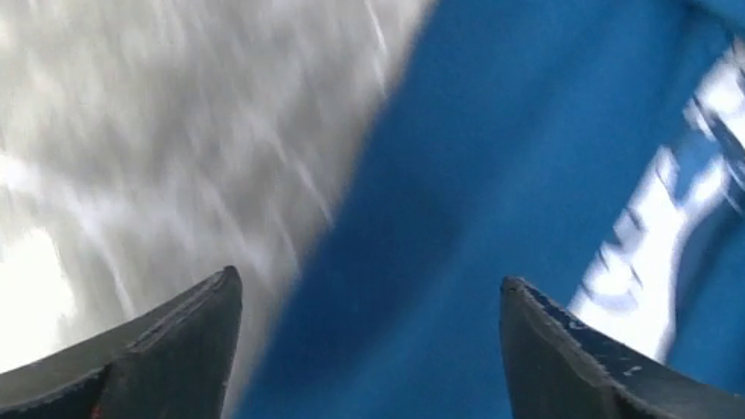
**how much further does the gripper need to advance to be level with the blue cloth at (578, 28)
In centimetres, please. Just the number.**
8.7

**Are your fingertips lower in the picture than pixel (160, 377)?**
no

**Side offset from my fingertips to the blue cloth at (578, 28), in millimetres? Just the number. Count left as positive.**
-64

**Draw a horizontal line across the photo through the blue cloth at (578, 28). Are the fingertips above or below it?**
below

